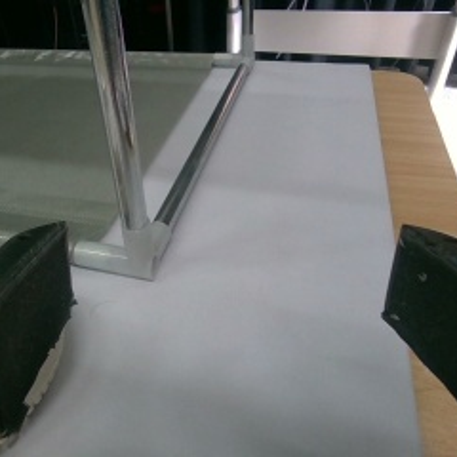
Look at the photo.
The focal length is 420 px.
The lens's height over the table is 128 millimetres.
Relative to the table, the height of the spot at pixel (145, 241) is 19 millimetres.
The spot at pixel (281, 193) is 0 millimetres above the table.
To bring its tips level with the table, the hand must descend 51 millimetres.
